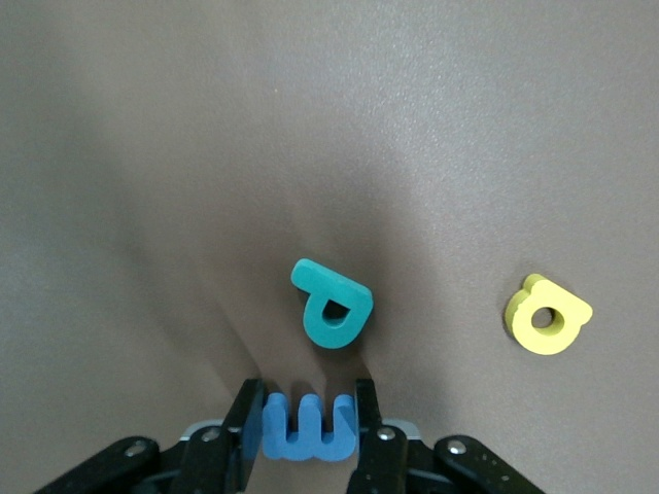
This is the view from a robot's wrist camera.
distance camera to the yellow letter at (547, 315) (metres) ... 0.145
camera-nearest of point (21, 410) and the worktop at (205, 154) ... worktop at (205, 154)
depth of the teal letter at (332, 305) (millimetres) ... 146
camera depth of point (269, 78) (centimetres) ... 13.5
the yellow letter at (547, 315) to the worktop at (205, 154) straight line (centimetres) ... 13.6
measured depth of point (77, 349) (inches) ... 6.2
